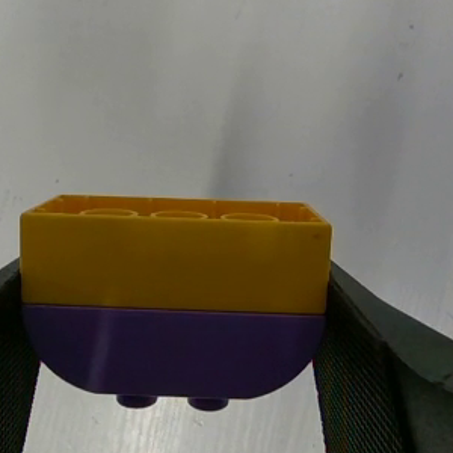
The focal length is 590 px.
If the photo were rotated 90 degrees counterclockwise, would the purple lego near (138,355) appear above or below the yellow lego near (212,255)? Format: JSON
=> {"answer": "below"}
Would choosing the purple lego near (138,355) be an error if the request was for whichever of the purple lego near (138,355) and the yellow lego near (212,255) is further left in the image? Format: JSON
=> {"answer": "no"}
